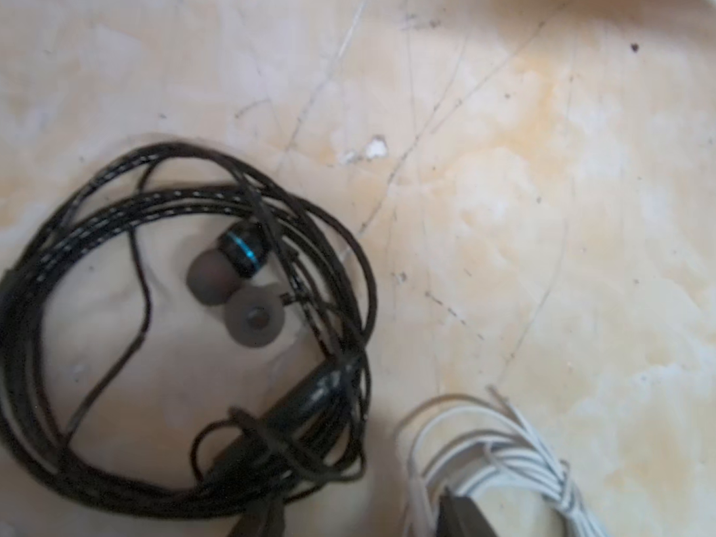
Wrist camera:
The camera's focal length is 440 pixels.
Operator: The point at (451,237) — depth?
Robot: 0.129 metres
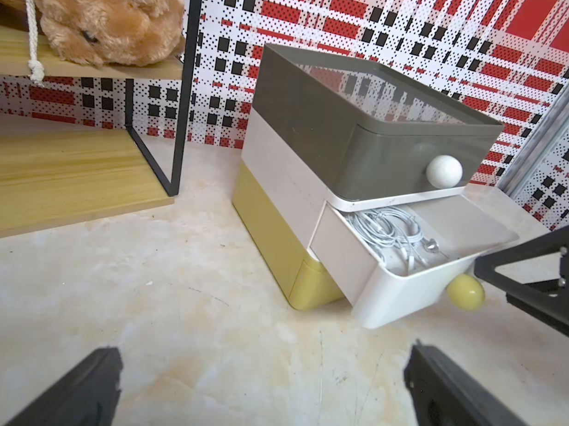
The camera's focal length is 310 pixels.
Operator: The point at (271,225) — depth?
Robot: 0.373 metres
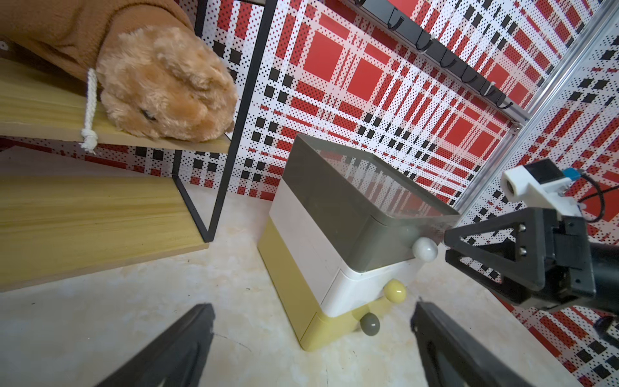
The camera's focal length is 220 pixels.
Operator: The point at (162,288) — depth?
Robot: 0.285 metres
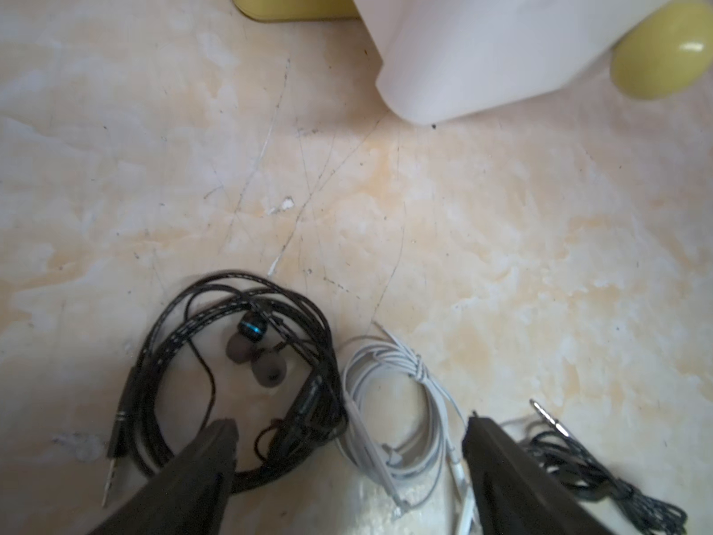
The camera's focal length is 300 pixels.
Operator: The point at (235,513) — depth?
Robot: 0.113 metres
